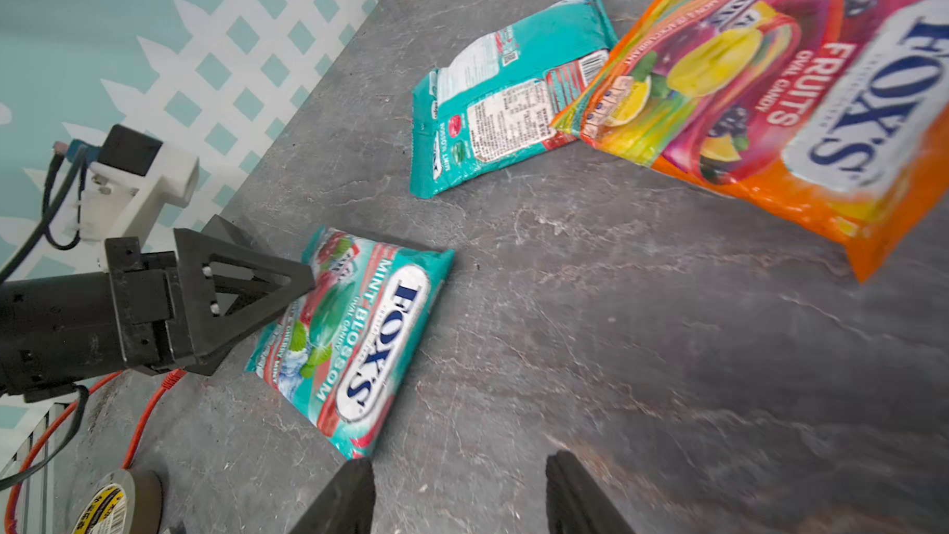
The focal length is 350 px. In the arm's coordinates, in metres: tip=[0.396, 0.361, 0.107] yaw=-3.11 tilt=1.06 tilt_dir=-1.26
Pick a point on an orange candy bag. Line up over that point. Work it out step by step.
Orange candy bag: at (786, 94)
Going straight down, the gripper lands at: (545, 496)
Gap right in the image ≈ 0.145 m
Gap up in the image ≈ 0.158 m
Image right, in the arm's axes = (cos(yaw), sin(yaw)) = (cos(-3.11), sin(-3.11)) = (-1.000, -0.032)
Image up, in the arm's axes = (-sin(yaw), cos(yaw)) = (0.032, -1.000)
Move = gap right × image right + gap up × image up = 0.145 × (-1.000, -0.032) + 0.158 × (0.032, -1.000) = (-0.140, -0.163) m
New position = tip + move = (0.396, 0.361) + (-0.140, -0.163) = (0.256, 0.198) m
Distance to move = √((-0.140)² + (-0.163)²) = 0.215 m
Lined up before moving (within 0.02 m)? 0.215 ≥ 0.02, so no
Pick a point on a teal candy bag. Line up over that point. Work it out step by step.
Teal candy bag: at (336, 352)
Going straight down, the gripper lands at: (545, 496)
Gap right in the image ≈ -0.131 m
Gap up in the image ≈ 0.080 m
Image right, in the arm's axes = (cos(yaw), sin(yaw)) = (cos(-3.11), sin(-3.11)) = (-1.000, -0.032)
Image up, in the arm's axes = (-sin(yaw), cos(yaw)) = (0.032, -1.000)
Move = gap right × image right + gap up × image up = -0.131 × (-1.000, -0.032) + 0.080 × (0.032, -1.000) = (0.134, -0.076) m
New position = tip + move = (0.396, 0.361) + (0.134, -0.076) = (0.530, 0.285) m
Distance to move = √(0.134² + (-0.076)²) = 0.154 m
Lined up before moving (within 0.02 m)? 0.154 ≥ 0.02, so no
